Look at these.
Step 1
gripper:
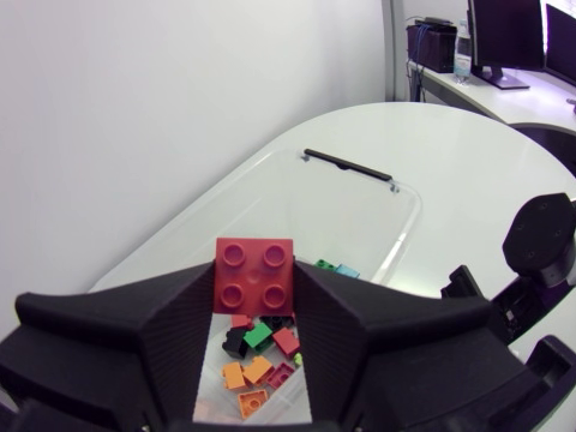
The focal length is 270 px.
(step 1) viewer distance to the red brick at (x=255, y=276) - 10.1 cm
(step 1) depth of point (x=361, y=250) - 32.6 cm
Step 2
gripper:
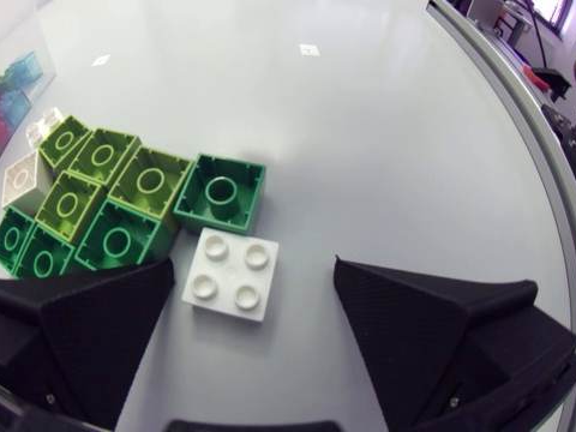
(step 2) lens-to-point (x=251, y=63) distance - 18.3 cm
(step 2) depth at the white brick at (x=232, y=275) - 9.8 cm
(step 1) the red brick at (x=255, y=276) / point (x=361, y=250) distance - 24.9 cm
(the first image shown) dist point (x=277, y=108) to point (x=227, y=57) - 21.7 cm
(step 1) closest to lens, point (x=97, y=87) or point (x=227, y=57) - point (x=97, y=87)
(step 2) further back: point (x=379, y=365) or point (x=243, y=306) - point (x=243, y=306)
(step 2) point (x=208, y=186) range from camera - 11.1 cm
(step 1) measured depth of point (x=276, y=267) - 10.1 cm
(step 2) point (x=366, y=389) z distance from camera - 10.0 cm
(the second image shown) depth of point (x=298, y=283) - 11.9 cm
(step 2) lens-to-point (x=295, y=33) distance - 21.2 cm
